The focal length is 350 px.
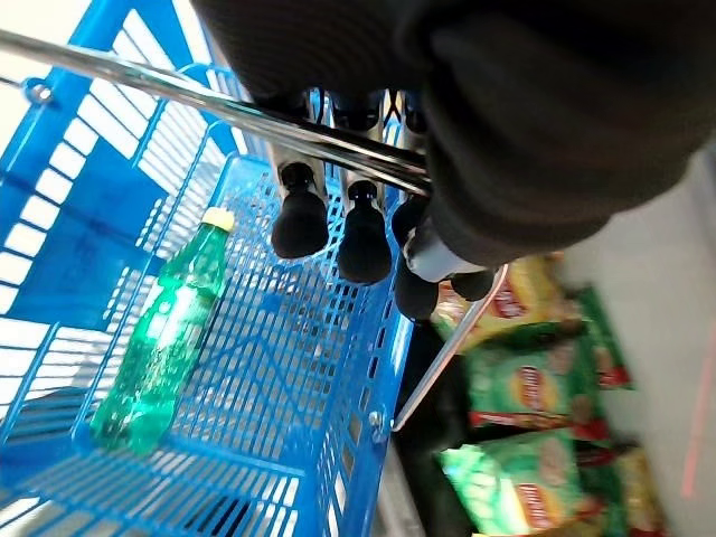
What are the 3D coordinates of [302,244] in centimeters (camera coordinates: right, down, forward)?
(-2.2, -1.5, 12.0)

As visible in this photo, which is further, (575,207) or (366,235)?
(366,235)

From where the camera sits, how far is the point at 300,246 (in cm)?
12.0

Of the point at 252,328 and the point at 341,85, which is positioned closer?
the point at 341,85

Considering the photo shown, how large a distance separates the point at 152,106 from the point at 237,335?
224 millimetres

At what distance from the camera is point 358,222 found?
131 mm

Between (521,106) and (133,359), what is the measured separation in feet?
1.076

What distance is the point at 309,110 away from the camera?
9.9 centimetres

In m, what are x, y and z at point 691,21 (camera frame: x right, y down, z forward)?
(0.037, -0.031, 0.039)

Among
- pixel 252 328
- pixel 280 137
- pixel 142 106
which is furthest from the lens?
pixel 252 328

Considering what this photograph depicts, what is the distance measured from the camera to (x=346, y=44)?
64 mm

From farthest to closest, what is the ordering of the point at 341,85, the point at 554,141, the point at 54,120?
the point at 54,120 > the point at 341,85 > the point at 554,141

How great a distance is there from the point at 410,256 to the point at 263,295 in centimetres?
31.6

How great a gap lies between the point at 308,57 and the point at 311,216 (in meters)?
0.055

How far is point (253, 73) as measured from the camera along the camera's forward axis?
0.076 meters

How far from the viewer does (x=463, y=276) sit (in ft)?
0.405

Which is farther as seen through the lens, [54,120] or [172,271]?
[172,271]

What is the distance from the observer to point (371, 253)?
0.123 meters

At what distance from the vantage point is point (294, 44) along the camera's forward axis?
66 mm

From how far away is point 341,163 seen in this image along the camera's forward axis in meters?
0.102

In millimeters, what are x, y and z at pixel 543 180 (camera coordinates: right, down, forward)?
(29, -18, 57)

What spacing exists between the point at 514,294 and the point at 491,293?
1.363ft

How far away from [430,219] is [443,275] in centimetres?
3.0
